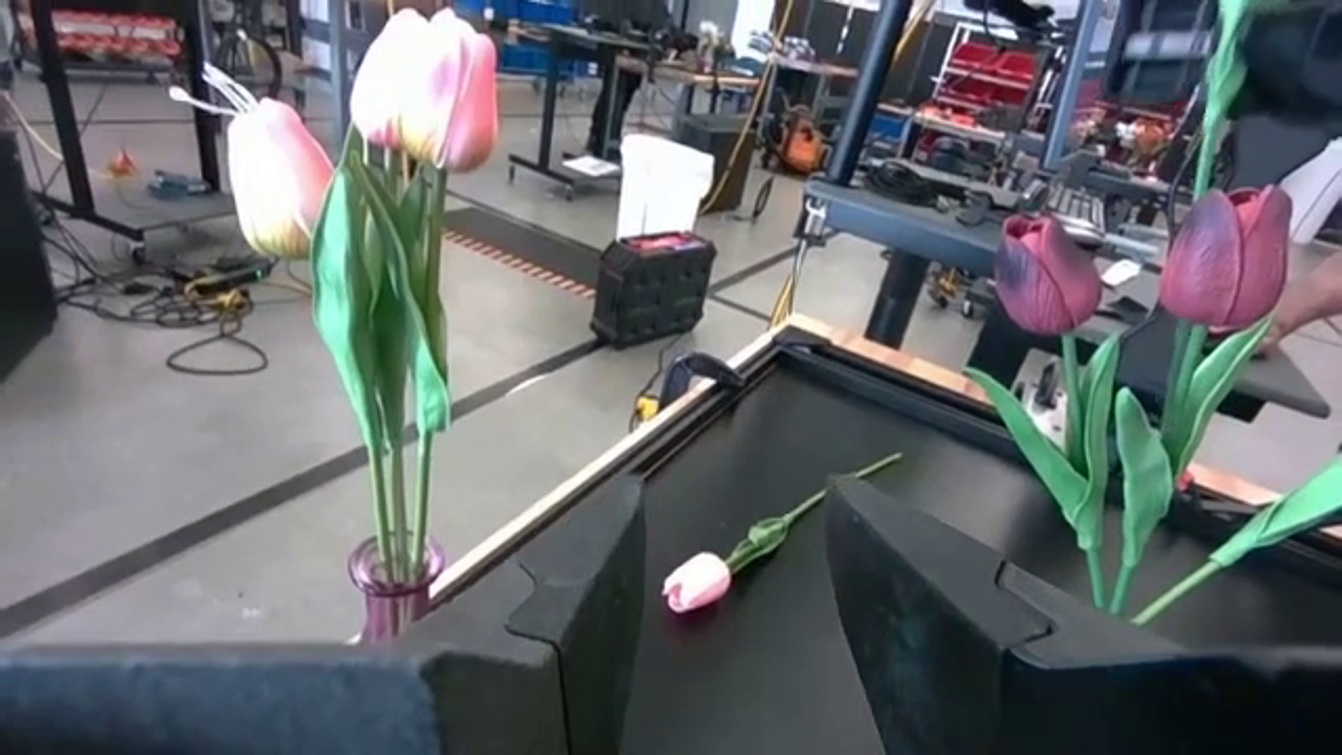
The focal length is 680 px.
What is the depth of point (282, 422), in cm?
189.7
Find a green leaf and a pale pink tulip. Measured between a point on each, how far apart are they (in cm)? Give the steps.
Green leaf: at (1148, 481), depth ≈ 26.3 cm
Pale pink tulip: at (697, 586), depth ≈ 44.5 cm
Gap in the image plane ≈ 19.6 cm
Depth gap = 44.5 - 26.3 = 18.2 cm
Total distance = sqrt(gap in the image plane^2 + depth gap^2) = sqrt(19.6^2 + 18.2^2) = 26.7 cm
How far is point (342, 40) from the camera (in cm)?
364.6
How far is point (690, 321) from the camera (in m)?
2.867
